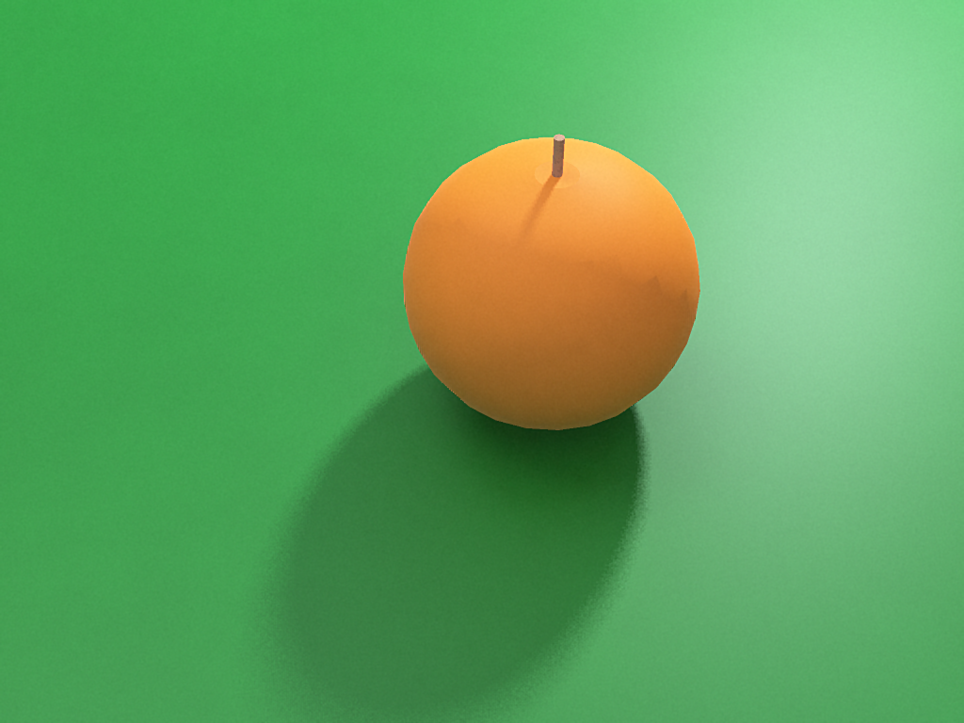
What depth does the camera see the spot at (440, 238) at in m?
0.298m
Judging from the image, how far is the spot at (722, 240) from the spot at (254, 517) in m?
0.164m
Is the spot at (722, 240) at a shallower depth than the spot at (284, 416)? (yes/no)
no
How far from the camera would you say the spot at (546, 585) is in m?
0.298m
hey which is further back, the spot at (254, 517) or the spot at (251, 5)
the spot at (251, 5)
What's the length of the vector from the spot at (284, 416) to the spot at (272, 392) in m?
0.010m
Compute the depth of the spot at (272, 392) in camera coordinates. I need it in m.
0.340m
